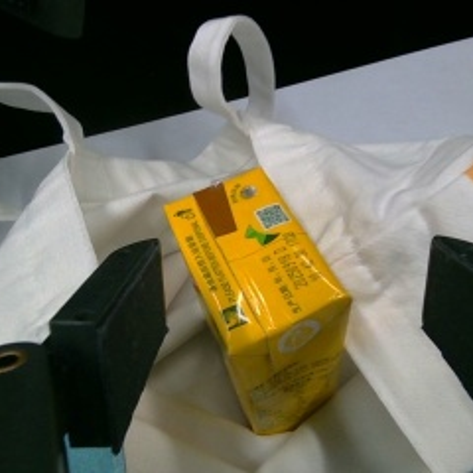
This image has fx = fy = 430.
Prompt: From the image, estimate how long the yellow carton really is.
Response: The object referred to as the yellow carton is roughly 0.098 m long.

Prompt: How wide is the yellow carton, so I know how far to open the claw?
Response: The breadth of the yellow carton is about 0.039 m.

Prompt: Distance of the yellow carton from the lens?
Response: In this image, the depth of the yellow carton is roughly 0.126 m.

